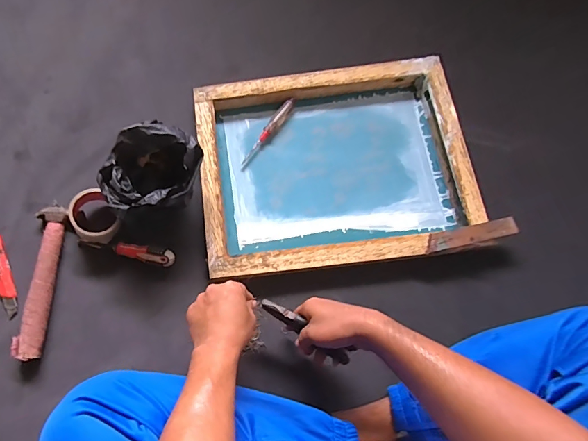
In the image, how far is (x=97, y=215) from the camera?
2.195 ft

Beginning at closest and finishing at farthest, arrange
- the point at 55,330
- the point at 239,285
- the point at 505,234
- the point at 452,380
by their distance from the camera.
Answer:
the point at 452,380 < the point at 239,285 < the point at 55,330 < the point at 505,234

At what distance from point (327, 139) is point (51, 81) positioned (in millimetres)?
564

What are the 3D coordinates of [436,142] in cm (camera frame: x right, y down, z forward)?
(25.1, -14.1, 76.6)

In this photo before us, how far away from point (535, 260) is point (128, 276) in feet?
2.218

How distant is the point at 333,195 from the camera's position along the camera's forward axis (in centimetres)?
72.9

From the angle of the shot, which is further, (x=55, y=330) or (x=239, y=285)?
(x=55, y=330)

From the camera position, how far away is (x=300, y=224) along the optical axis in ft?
2.330

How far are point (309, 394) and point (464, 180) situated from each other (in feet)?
1.464

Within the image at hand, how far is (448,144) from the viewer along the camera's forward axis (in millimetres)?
749

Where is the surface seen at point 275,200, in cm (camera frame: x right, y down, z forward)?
(-3.8, -3.6, 71.8)

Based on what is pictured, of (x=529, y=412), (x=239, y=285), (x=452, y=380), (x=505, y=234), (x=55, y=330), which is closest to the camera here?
(x=529, y=412)

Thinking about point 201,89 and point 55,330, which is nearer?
point 55,330

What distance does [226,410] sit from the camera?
1.356 ft

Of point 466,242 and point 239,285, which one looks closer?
point 239,285

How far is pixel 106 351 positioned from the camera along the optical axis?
602 mm

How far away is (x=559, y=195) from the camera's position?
33.17 inches

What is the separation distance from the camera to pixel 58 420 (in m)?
0.377

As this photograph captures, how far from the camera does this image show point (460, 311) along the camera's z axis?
0.714 metres

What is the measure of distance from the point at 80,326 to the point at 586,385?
0.688m

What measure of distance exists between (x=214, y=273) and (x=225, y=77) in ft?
1.384

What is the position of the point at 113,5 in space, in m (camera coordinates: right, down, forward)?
(-0.387, -0.457, 0.792)

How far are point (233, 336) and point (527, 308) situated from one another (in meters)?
0.493
